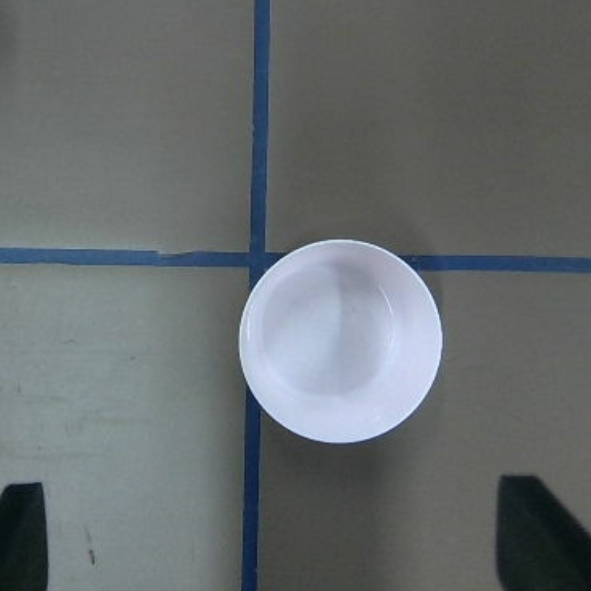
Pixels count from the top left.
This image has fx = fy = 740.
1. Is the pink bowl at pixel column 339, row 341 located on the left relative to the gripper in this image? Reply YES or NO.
NO
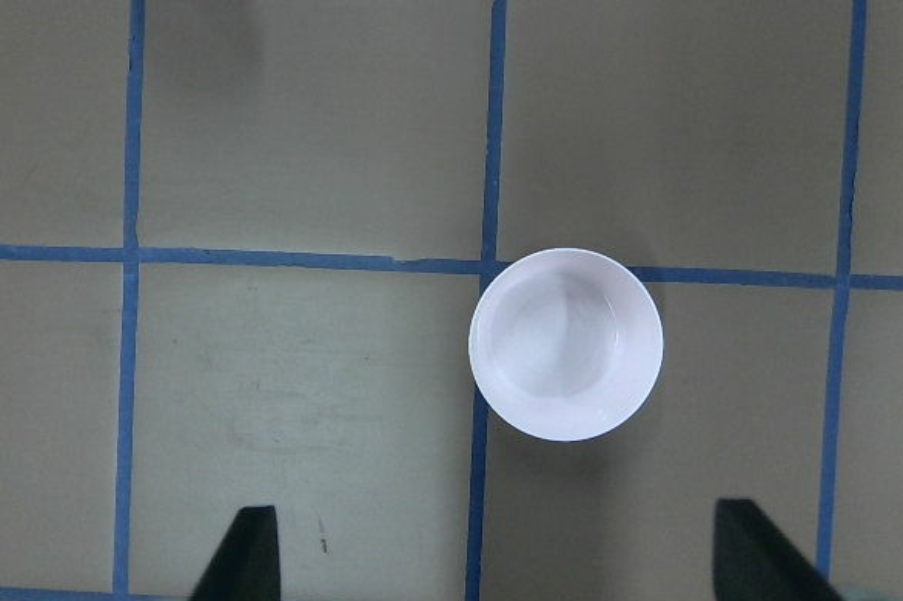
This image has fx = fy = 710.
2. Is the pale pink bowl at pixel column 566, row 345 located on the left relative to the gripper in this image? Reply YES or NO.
NO
